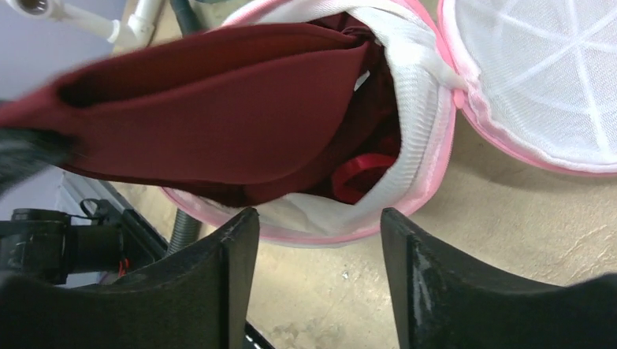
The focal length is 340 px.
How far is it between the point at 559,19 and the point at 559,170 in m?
0.09

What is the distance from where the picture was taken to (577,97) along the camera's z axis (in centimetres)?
18.8

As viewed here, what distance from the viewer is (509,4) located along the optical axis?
0.22 meters

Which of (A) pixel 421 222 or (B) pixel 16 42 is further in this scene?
(B) pixel 16 42

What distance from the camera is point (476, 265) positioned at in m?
0.08

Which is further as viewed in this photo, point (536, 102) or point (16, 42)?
point (16, 42)

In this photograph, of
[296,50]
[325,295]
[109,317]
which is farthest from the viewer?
[325,295]

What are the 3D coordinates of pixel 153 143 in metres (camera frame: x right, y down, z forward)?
(-0.054, -0.011, 0.121)

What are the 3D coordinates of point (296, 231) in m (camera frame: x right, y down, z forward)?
(-0.006, 0.031, 0.186)

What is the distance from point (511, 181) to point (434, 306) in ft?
0.53

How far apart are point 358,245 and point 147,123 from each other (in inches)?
7.56

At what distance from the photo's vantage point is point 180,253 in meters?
0.09

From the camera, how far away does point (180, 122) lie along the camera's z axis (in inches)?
4.61

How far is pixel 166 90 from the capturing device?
0.11 m

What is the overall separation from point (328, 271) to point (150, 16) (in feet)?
1.48

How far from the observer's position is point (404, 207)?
172 mm

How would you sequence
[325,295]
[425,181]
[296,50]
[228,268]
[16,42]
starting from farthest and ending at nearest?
[16,42]
[325,295]
[425,181]
[296,50]
[228,268]

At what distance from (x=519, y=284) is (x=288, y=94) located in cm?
9.8

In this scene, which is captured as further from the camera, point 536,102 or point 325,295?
point 325,295

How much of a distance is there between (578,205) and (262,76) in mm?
185

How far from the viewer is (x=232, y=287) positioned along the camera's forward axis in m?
0.10

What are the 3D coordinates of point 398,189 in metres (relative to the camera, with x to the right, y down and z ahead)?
(0.044, 0.007, 0.165)

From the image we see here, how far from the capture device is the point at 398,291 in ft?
0.37
